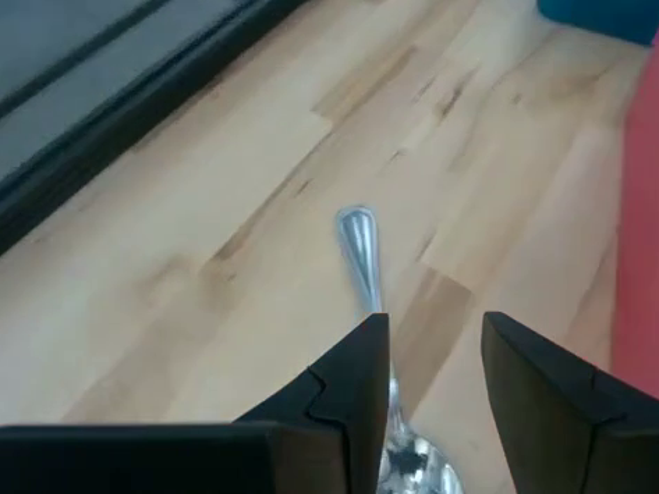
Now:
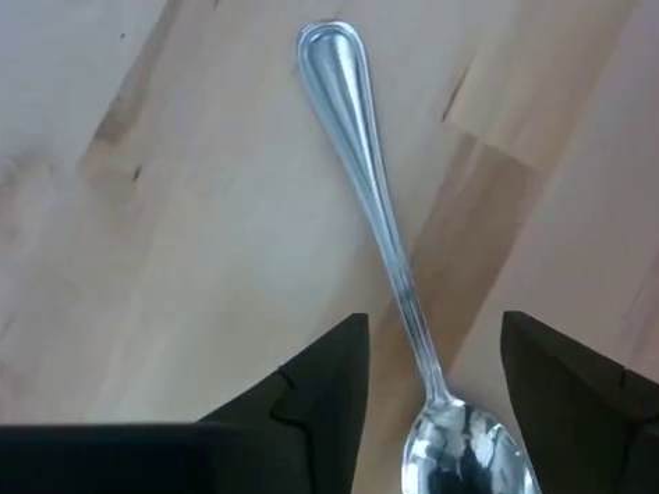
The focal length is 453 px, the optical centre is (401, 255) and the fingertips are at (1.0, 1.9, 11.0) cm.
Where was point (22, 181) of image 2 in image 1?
[168, 275]
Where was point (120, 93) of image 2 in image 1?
[236, 233]
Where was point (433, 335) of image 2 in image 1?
[402, 388]
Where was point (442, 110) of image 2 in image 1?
[417, 255]
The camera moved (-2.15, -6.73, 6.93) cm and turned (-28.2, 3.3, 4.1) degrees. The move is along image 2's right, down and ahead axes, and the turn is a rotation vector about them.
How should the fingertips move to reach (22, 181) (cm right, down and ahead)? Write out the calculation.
In image 1: (168, 275)
Lens distortion: small
Corrected for the turn = (168, 275) rotated by (28.2, -3.3, -4.1) degrees = (102, 55)
Parallax in y = 55 - 181 = -126 px
Pixels from centre = 55 - 255 = -200 px
Depth = (focal length * move down - pixels from centre * move ahead) / parallax = (453 * (-6.73) - (-200) * 6.93) / (-126) = (-3048.69 - (-1386)) / (-126) = -1662.69 / (-126) = 13.2 cm
Right of the camera ~ -11.2 cm
Down from the camera ~ -2.2 cm
Offset = (right, down, depth) - fingertips = (-11.2, -2.2, 13.2) - (1.0, 1.9, 11.0) = (-12.2, -4.1, 2.2) cm
Is that point where the fingertips would close? no
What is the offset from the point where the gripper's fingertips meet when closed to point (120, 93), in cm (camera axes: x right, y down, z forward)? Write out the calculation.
In image 1: (236, 233)
Lens distortion: small
Corrected for the turn = (236, 233) rotated by (28.2, -3.3, -4.1) degrees = (166, -4)
Parallax in y = -4 - 93 = -97 px
Pixels from centre = -4 - 255 = -259 px
Depth = (focal length * move down - pixels from centre * move ahead) / parallax = (453 * (-6.73) - (-259) * 6.93) / (-97) = (-3048.69 - (-1794.87)) / (-97) = -1253.82 / (-97) = 12.9 cm
Right of the camera = (x - centre x) * depth / focal length = (120 - 401) * 12.9 / 453 = -8.0 cm
Down from the camera = (y - centre y) * depth / focal length = (93 - 255) * 12.9 / 453 = -4.6 cm
Offset = (right, down, depth) - fingertips = (-8.0, -4.6, 12.9) - (1.0, 1.9, 11.0) = (-9.0, -6.5, 1.9) cm
Is that point where the fingertips would close? no
